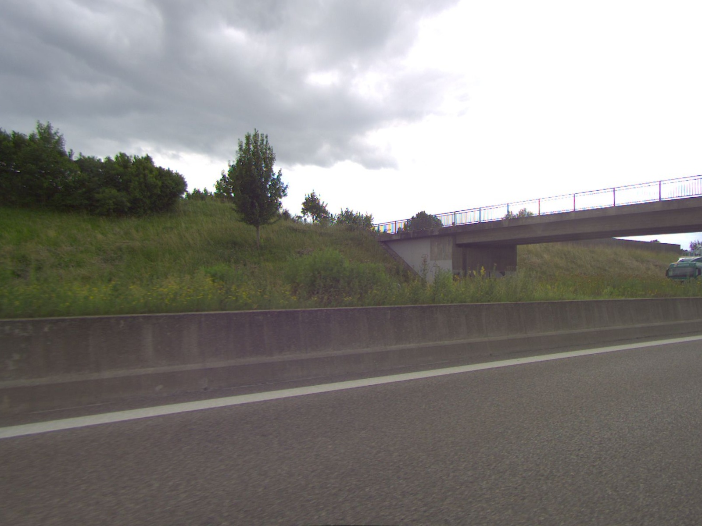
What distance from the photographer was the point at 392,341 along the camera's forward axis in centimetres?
683

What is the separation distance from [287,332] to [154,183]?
36.1m

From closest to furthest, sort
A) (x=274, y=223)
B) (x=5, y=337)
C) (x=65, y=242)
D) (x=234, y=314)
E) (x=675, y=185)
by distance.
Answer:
(x=5, y=337) → (x=234, y=314) → (x=675, y=185) → (x=65, y=242) → (x=274, y=223)

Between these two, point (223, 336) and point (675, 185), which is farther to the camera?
point (675, 185)

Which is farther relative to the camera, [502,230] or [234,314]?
[502,230]

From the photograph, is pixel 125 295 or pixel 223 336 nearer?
pixel 223 336

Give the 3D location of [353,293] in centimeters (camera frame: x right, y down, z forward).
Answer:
(4, 50, 740)

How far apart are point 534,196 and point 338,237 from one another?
1831cm

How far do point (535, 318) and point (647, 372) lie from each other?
7.80ft

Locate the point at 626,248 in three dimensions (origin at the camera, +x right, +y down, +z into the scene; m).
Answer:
(43.00, -2.15, 67.27)

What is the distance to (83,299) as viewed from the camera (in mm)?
5206

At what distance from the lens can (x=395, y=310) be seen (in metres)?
6.95

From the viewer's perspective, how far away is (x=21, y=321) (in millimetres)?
4516

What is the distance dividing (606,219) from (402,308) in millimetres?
28110

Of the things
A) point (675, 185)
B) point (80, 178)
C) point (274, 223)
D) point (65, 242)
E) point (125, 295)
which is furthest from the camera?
point (274, 223)

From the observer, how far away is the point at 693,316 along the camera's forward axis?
12.0 meters

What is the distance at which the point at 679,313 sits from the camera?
1174 cm

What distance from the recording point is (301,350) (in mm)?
6038

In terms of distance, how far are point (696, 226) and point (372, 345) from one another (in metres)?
35.1

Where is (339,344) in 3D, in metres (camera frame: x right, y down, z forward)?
(-0.17, 1.15, 6.30)

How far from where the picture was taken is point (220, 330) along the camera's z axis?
549 cm

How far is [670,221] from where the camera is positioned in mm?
26696

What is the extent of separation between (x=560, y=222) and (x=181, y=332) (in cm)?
3189
